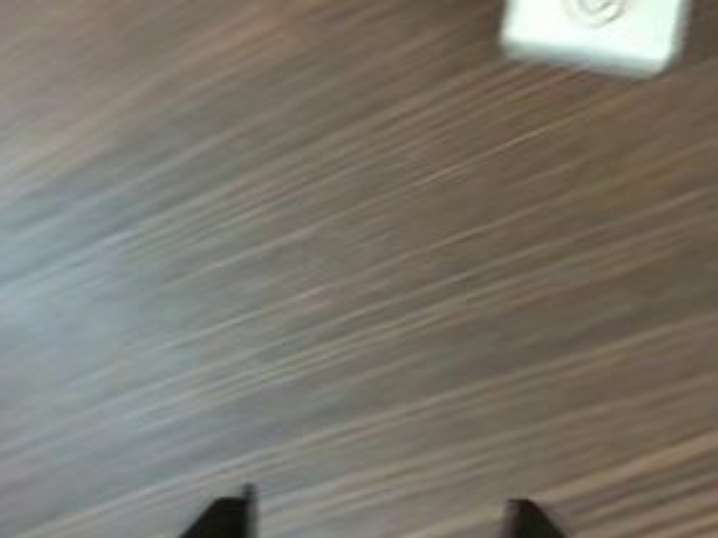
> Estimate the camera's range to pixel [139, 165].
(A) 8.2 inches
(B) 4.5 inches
A
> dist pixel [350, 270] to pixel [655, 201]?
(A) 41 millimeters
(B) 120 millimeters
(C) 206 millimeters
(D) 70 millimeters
D
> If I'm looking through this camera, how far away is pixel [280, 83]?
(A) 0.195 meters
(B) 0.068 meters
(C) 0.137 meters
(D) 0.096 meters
A
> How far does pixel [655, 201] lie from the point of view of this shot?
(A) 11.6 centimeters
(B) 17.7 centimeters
B
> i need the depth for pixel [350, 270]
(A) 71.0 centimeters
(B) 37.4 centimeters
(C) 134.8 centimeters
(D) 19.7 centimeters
D
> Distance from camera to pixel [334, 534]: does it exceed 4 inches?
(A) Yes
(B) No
A
